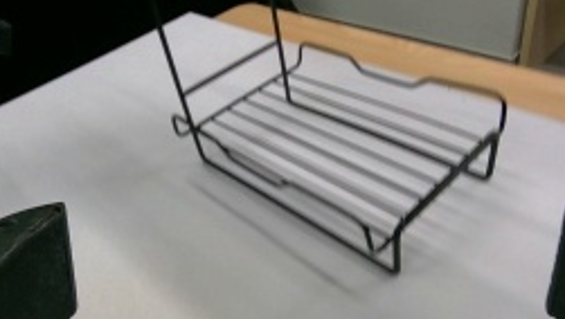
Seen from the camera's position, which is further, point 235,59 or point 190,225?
point 235,59

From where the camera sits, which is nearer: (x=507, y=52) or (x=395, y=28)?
(x=507, y=52)

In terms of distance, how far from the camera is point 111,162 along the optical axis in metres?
0.433

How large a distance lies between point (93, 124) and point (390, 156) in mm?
300

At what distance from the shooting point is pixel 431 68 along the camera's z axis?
1.669 ft

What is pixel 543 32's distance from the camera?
57.72 inches

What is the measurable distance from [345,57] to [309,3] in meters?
1.477

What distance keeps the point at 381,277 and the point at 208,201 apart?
146 millimetres

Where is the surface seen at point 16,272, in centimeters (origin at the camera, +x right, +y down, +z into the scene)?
(-3.9, 1.7, 7.0)

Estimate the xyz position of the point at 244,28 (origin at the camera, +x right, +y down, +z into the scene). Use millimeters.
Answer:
(-49, -166, 625)

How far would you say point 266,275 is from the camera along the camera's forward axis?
30.5 cm

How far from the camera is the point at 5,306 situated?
0.067 meters

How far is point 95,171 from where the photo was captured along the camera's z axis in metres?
0.424

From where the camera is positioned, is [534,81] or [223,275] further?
[534,81]

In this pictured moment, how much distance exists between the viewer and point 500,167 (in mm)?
351

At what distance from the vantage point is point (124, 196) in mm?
391

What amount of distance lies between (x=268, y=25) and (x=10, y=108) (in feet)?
1.125
